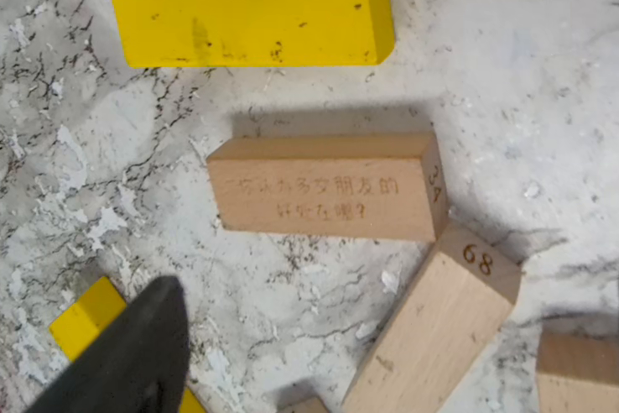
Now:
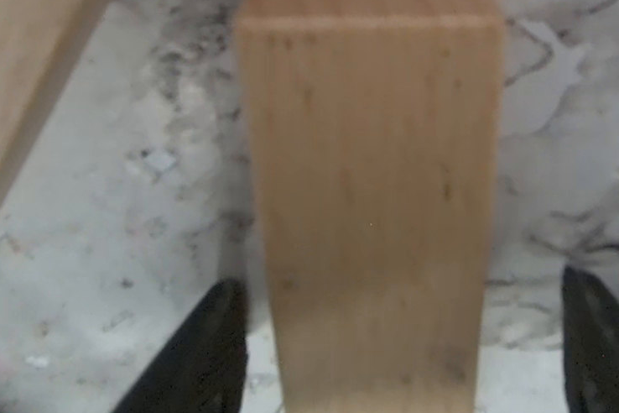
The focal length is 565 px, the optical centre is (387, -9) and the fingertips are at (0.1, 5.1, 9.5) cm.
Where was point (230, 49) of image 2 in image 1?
[528, 362]
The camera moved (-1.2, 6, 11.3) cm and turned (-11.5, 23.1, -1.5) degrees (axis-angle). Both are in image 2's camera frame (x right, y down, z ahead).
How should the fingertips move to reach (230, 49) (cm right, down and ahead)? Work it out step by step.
Match in image 1: (528, 362)
Lens distortion: small, but non-square pixels can throw off triangulation
Estimated depth ≈ 7.6 cm
Right of the camera = (x - centre x) · depth / focal length = (230 - 387) · 7.6 / 565 = -2.1 cm
Down from the camera = (y - centre y) · depth / focal length = (49 - (-9)) · 7.6 / 565 = 0.8 cm
Offset = (right, down, depth) - fingertips = (-2.1, 0.8, 7.6) - (0.1, 5.1, 9.5) = (-2.2, -4.3, -1.9) cm
Is that point where the fingertips would close? no
